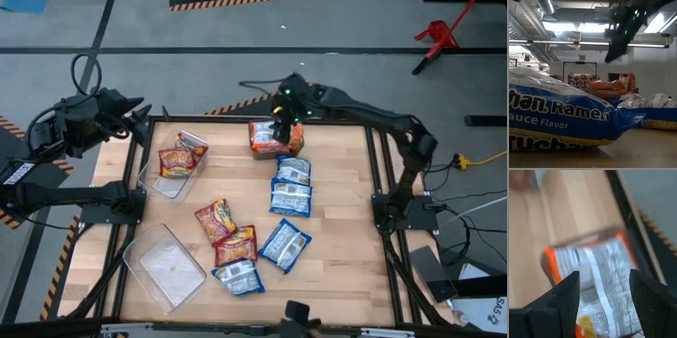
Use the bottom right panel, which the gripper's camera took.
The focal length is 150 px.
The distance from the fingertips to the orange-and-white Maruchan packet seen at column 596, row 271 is 7.2 centimeters.
